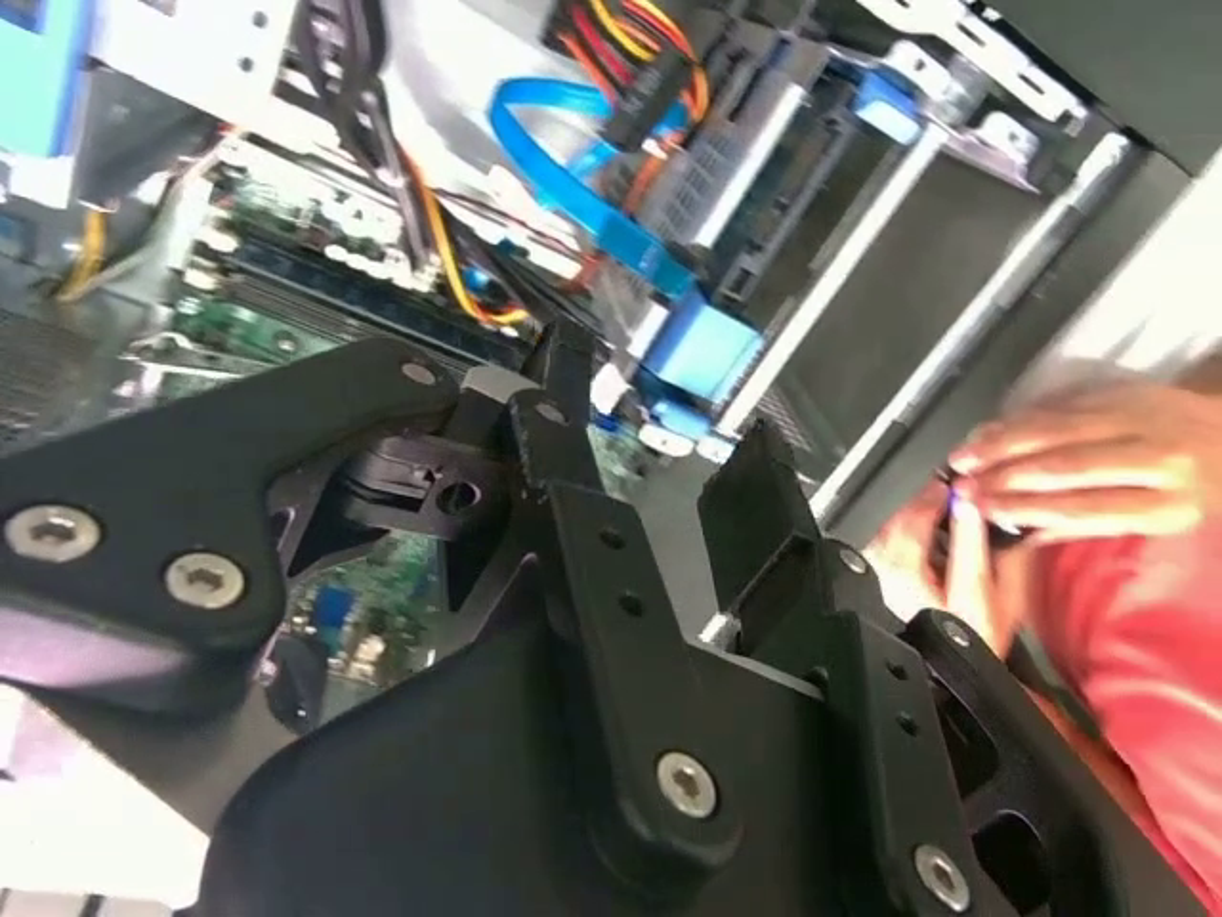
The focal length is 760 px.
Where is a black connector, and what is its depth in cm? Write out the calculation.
Location: (659, 81)
Endpoints: (615, 148), (679, 52)
Size in pixels = sqrt((679 - 615)**2 + (148 - 52)**2) = 115 px
Actual size ~ 2.4 cm
Depth = focal length * actual size / size in pixels = 760 * 2.4 / 115 = 15.9 cm
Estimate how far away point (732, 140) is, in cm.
22.6
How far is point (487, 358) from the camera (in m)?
0.353
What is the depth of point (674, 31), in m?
0.226
